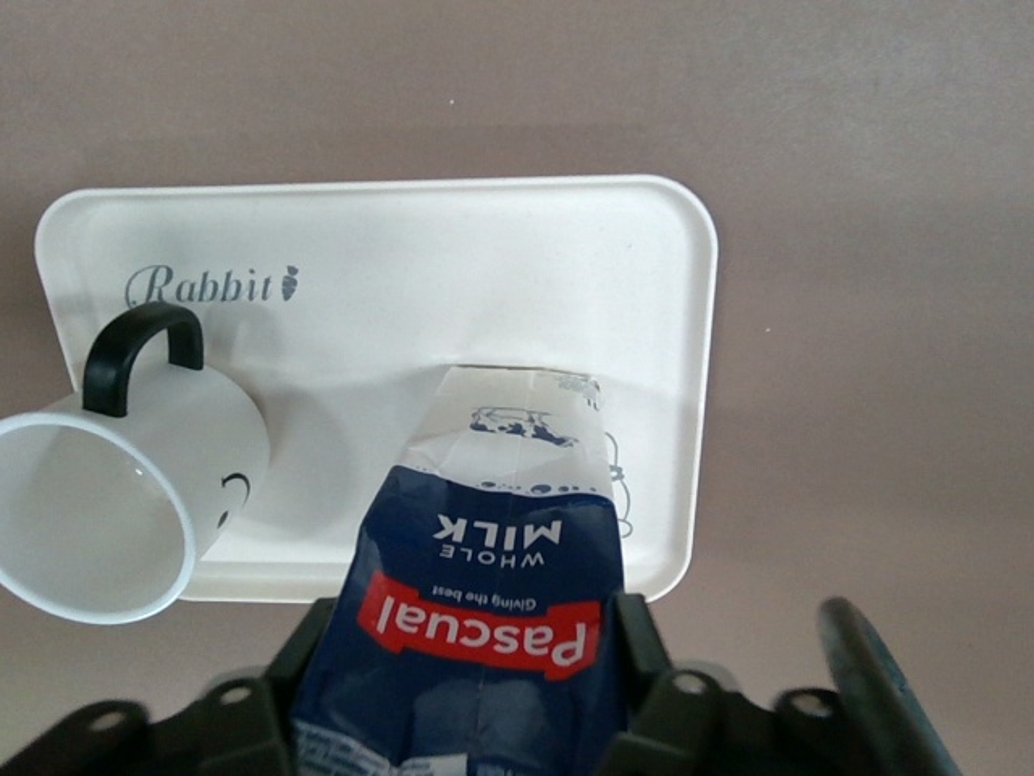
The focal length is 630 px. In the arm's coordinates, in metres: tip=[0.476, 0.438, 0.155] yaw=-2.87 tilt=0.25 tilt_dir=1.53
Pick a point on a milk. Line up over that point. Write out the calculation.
Milk: at (485, 548)
Spot straight below the gripper: (519, 401)
Gap right in the image: about 0.003 m
Gap up in the image: about 0.027 m, ignoring height (the point only appears below the landing spot because of the viewpoint)
Image right, in the arm's axes = (cos(yaw), sin(yaw)) = (cos(-2.87), sin(-2.87)) = (-0.963, -0.268)
Image up, in the arm's axes = (-sin(yaw), cos(yaw)) = (0.268, -0.963)
Move = gap right * image right + gap up * image up = 0.003 * (-0.963, -0.268) + 0.027 * (0.268, -0.963) = (0.004, -0.027) m
New position = tip + move = (0.476, 0.438) + (0.004, -0.027) = (0.480, 0.411) m
Length of the move = sqrt(0.004^2 + (-0.027)^2) = 0.027 m
Lined up before the move (within 0.02 m)? 0.027 >= 0.02, so no
